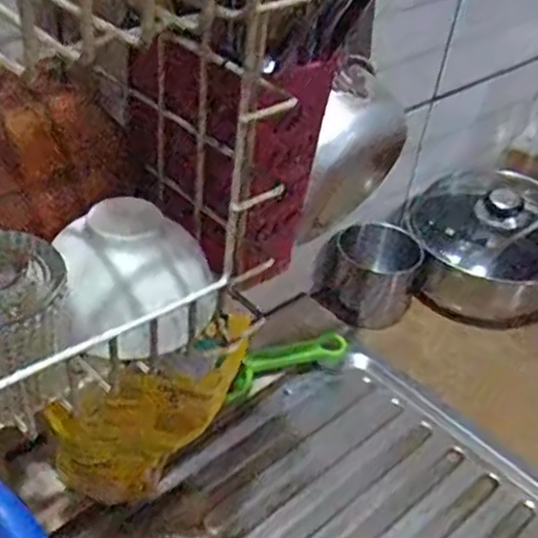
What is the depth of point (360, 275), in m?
0.84
